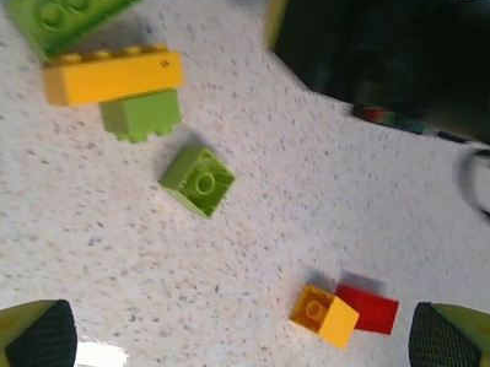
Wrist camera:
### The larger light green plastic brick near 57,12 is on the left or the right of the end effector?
left

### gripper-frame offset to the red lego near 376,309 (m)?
right by 0.115 m / down by 0.235 m / forward by 0.237 m

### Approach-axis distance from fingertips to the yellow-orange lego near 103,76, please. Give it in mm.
roughly 151 mm

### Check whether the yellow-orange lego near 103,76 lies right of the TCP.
no

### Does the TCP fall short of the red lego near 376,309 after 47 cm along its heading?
no

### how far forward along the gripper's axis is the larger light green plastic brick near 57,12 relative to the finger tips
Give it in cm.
roughly 16.9 cm

